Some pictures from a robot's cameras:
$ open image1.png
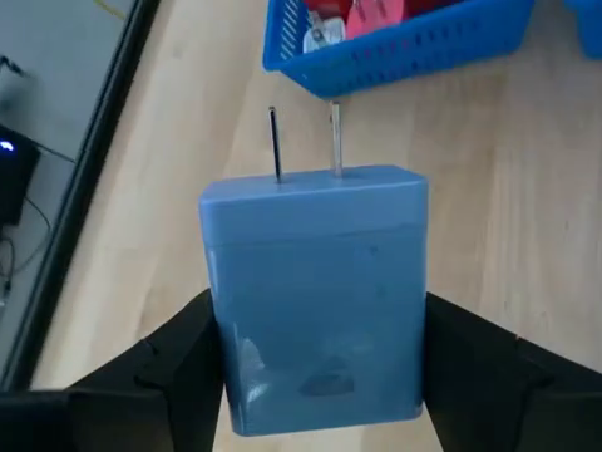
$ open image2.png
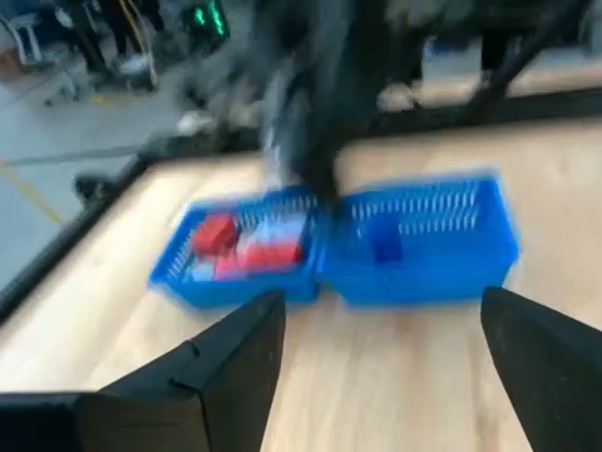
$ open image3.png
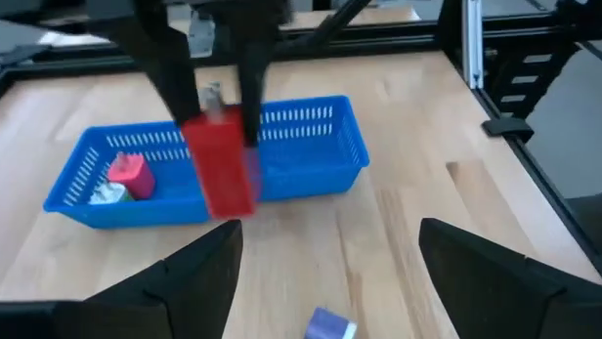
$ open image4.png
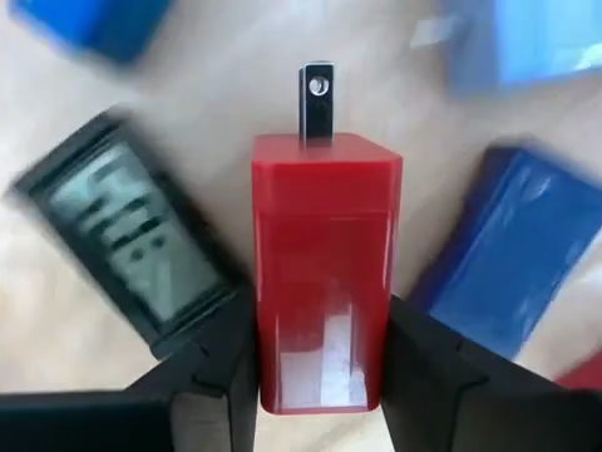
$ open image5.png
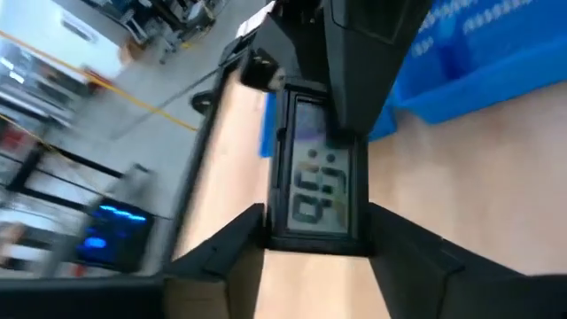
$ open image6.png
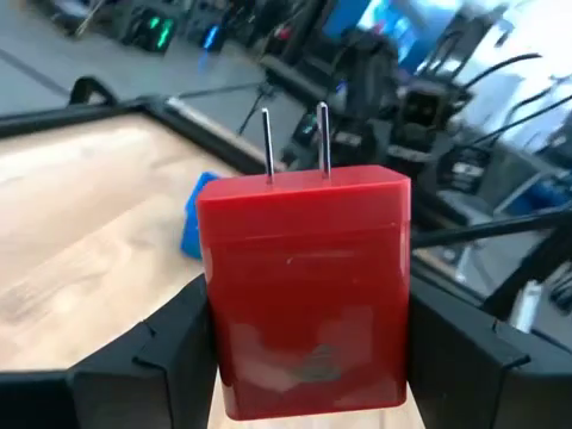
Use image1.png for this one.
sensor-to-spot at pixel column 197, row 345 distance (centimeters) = 7
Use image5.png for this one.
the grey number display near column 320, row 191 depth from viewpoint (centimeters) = 9
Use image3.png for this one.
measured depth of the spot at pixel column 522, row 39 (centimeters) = 53
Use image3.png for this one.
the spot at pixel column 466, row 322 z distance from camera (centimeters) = 8
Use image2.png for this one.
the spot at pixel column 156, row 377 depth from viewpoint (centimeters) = 6
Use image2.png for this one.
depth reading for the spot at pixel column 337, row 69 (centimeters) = 17
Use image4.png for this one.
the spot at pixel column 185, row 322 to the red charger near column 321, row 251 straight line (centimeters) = 6
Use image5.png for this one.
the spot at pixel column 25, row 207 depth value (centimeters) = 226
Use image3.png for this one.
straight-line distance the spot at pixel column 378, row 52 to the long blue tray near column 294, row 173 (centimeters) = 33
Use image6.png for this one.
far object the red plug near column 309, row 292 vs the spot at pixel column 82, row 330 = spot at pixel column 82, row 330
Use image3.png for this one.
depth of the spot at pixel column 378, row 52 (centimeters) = 53
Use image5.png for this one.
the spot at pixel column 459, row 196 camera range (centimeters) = 23
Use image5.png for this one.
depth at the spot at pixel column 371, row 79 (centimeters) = 10
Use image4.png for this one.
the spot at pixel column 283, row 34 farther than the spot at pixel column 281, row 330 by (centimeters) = 3
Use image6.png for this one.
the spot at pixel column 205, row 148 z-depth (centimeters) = 68
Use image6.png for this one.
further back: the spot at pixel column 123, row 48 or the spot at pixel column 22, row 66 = spot at pixel column 123, row 48
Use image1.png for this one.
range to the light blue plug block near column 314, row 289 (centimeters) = 8
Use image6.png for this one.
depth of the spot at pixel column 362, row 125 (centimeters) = 48
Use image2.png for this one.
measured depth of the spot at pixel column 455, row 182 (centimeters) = 35
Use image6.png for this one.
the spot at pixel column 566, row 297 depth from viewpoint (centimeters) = 408
